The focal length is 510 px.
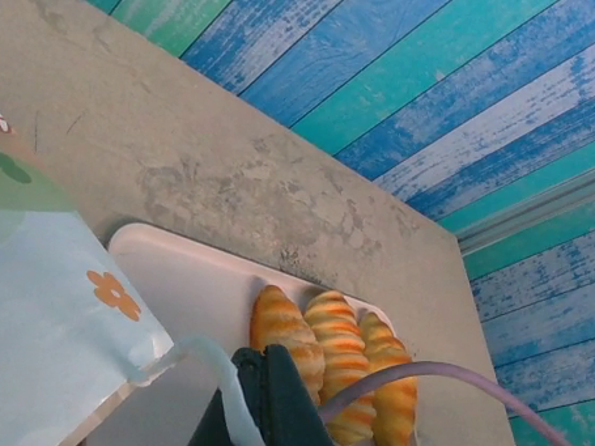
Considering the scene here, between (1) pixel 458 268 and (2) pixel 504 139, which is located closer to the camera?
(2) pixel 504 139

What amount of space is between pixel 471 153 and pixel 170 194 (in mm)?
520

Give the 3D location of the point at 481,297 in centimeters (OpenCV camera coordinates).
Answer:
(33.1, 13.3, 95.5)

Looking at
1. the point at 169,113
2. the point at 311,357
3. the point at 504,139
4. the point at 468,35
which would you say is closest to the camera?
the point at 311,357

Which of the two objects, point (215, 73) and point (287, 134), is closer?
point (215, 73)

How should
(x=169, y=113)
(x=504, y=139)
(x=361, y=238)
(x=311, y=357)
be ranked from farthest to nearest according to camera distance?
(x=504, y=139) > (x=361, y=238) > (x=169, y=113) > (x=311, y=357)

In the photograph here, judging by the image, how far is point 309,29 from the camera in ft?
1.949

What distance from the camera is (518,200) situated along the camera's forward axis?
0.930 metres

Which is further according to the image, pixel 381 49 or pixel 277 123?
pixel 277 123

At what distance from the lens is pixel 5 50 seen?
406mm

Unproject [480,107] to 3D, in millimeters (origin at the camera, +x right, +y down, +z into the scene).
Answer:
(257, -163, 732)

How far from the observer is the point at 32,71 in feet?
1.367

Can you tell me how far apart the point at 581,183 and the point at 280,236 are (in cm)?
58.0

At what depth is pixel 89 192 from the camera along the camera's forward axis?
1.347 feet

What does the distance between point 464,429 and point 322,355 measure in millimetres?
327

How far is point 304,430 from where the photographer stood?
2.57 inches

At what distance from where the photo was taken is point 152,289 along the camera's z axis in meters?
0.413

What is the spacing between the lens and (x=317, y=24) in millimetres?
590

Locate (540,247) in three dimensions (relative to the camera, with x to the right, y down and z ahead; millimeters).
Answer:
(417, 42, 914)

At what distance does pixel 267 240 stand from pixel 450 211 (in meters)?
0.491

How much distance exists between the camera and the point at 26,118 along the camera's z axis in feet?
1.292

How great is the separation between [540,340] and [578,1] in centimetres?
51.5

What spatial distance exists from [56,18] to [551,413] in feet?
2.787
